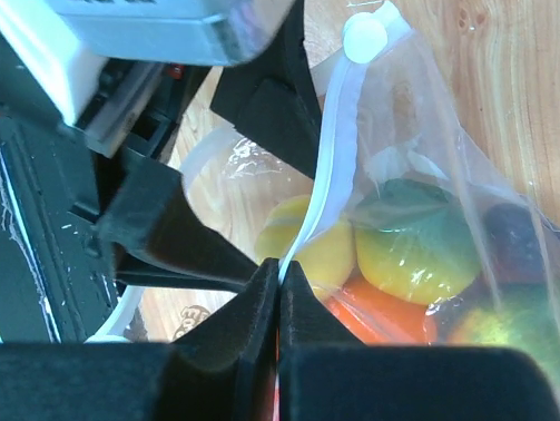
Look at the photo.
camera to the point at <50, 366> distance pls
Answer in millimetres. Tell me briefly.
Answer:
The range from the camera to the point at <50, 366> is 33 mm.
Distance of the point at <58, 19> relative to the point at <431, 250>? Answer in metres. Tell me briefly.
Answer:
The distance from the point at <431, 250> to the point at <58, 19> is 0.20 m.
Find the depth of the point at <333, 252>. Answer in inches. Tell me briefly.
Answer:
The camera sees the point at <333, 252> at a depth of 9 in.
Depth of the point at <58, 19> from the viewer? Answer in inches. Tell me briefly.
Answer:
The point at <58, 19> sits 3 in from the camera.
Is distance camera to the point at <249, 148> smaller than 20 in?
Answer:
Yes
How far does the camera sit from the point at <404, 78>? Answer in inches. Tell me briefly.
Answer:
The distance from the camera to the point at <404, 78> is 10 in.
